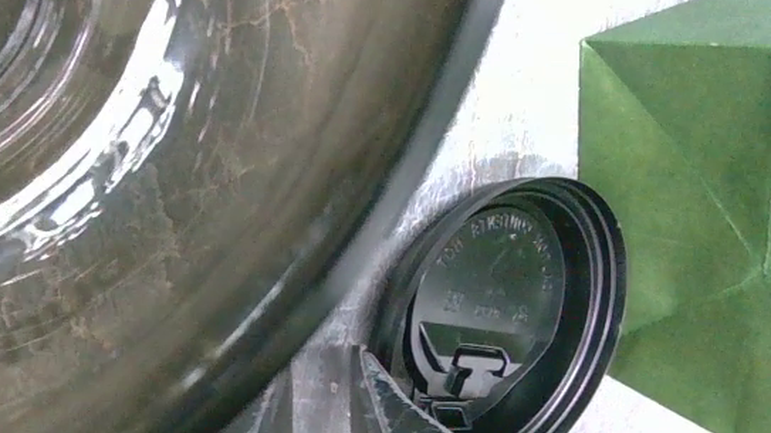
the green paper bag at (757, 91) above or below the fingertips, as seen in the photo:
Above.
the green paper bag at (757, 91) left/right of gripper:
Right.
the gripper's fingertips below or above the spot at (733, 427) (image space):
Above.
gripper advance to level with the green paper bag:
1.5 in.
